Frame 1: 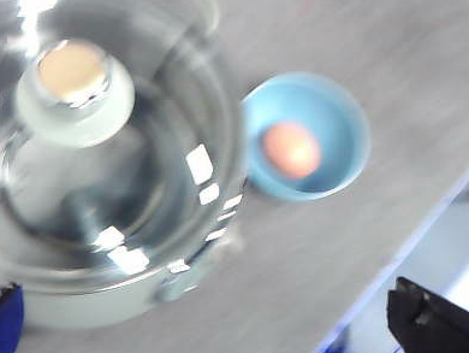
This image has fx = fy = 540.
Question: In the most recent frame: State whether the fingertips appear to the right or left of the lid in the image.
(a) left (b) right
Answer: b

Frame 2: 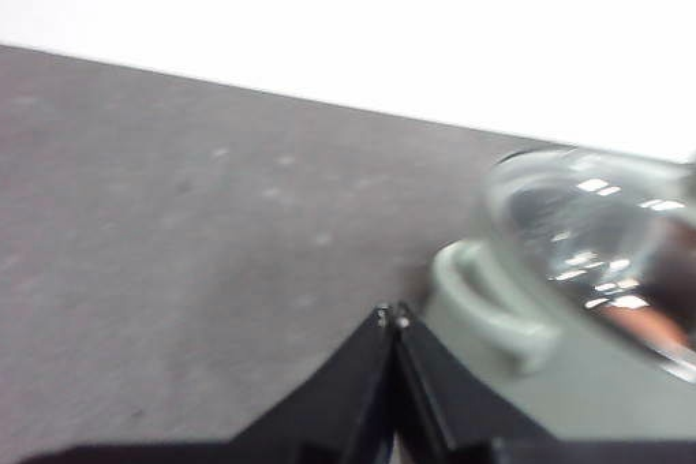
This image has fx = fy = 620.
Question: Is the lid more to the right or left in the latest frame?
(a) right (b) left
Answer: a

